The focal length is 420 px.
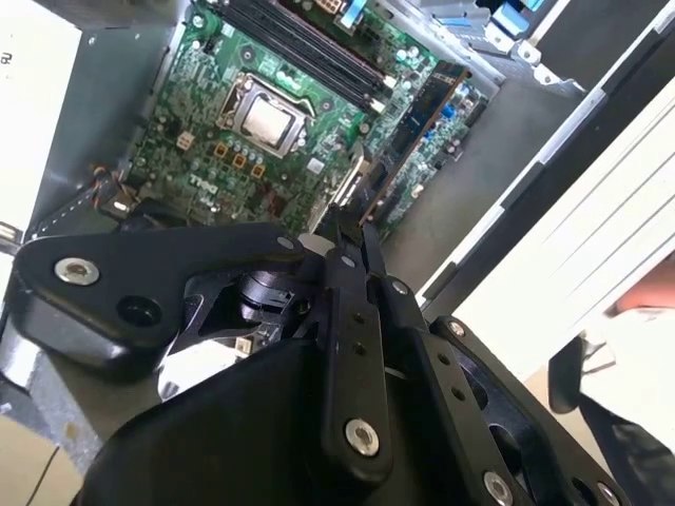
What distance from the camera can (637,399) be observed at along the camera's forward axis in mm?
798

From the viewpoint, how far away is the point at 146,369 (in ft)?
0.22

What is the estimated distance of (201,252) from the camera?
9.1 centimetres

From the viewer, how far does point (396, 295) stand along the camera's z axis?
4.78 inches

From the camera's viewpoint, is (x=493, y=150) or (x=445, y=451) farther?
(x=493, y=150)

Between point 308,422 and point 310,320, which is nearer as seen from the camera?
point 308,422

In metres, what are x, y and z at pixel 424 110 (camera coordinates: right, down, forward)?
(0.034, -0.054, 0.159)

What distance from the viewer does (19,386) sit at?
0.238 ft

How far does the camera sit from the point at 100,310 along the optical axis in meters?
0.07

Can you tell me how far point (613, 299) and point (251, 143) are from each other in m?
0.46

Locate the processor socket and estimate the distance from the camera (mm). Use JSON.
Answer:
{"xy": [264, 118], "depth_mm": 358}

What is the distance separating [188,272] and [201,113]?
314mm

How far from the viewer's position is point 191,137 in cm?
36.6

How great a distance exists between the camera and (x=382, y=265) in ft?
0.45

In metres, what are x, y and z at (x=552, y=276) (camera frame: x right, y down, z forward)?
(0.248, 0.028, 0.477)

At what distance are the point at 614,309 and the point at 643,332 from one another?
55 mm

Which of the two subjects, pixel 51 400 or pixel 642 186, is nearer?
pixel 51 400

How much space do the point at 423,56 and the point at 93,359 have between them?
1.143ft
